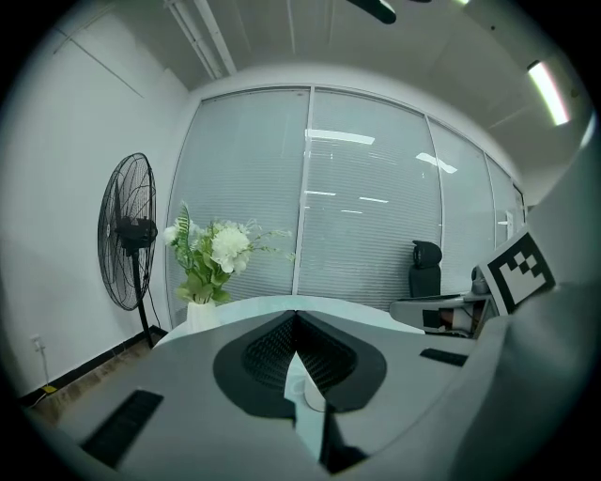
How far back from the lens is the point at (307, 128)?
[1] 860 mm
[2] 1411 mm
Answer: 1
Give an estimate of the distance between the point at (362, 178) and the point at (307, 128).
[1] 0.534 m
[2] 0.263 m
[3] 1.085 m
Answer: 1
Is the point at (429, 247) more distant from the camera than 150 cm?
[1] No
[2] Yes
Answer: 1
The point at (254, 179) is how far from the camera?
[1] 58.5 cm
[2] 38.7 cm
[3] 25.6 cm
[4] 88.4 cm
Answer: 4
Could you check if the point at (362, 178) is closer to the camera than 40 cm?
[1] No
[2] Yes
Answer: 1
